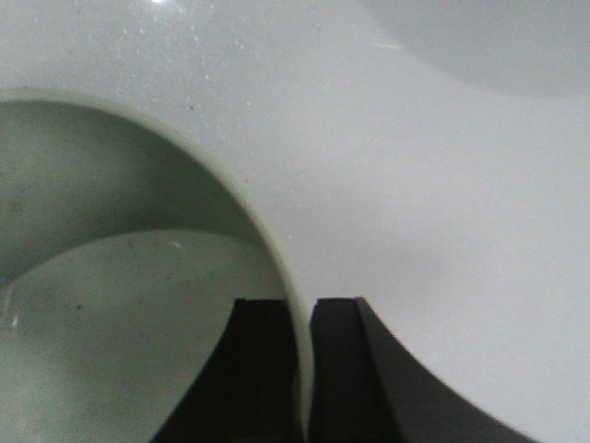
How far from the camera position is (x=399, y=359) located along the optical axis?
0.090 metres

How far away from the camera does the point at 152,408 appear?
0.158m

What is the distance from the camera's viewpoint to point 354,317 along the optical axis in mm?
108

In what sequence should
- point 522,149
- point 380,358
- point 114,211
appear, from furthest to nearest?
1. point 522,149
2. point 114,211
3. point 380,358

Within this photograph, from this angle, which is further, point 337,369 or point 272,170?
point 272,170

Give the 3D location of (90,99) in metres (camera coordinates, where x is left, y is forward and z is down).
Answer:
(0.072, 0.164, -0.040)

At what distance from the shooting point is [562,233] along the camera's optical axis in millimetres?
176

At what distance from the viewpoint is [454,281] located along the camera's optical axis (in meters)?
0.173

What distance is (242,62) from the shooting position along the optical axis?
0.173 metres

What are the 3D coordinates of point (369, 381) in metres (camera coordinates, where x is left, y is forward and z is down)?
(-0.015, 0.087, 0.033)

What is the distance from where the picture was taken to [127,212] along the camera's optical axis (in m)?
0.157

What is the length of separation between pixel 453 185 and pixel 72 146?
5.26 inches

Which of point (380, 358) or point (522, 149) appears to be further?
point (522, 149)

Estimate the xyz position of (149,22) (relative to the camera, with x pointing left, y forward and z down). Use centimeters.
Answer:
(5.3, 17.2, -7.0)

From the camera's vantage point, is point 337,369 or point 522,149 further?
point 522,149

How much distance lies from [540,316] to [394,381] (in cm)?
11.9

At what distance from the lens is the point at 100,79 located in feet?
0.555

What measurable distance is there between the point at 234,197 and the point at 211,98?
0.039m

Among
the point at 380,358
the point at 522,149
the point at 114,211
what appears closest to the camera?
the point at 380,358

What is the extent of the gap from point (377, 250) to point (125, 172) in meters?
0.094

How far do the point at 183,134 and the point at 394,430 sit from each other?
12.9 centimetres

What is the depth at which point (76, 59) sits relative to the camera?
16.9 centimetres

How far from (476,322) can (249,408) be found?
0.399 ft
